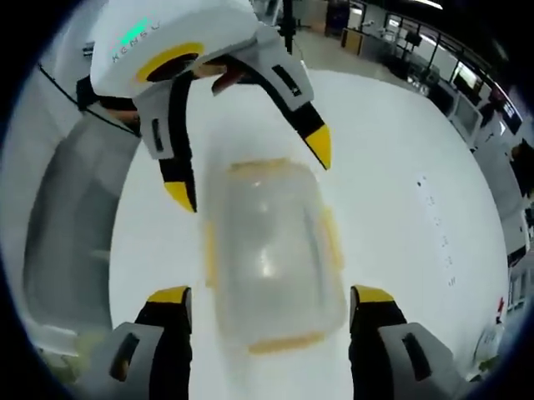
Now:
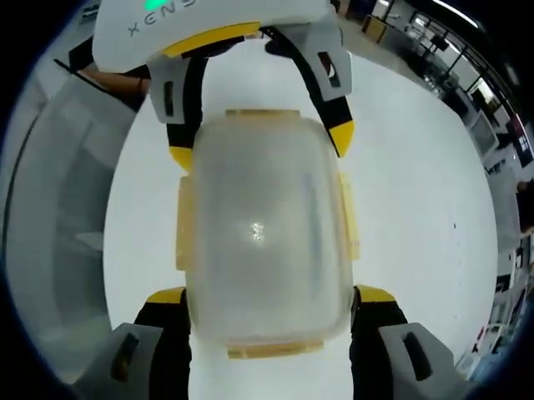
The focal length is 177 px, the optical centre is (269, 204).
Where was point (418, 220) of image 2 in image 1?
[362, 177]
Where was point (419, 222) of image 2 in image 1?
[364, 178]
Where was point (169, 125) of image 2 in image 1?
moved
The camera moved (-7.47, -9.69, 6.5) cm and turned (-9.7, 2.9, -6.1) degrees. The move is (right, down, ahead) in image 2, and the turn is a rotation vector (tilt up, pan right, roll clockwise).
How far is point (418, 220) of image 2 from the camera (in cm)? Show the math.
Match in image 1: (362, 177)
Lens distortion: too large to triangulate
Depth by eye: about 19.4 cm
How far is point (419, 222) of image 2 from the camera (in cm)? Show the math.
Match in image 1: (364, 178)
Lens distortion: too large to triangulate
Depth by eye: about 19.4 cm
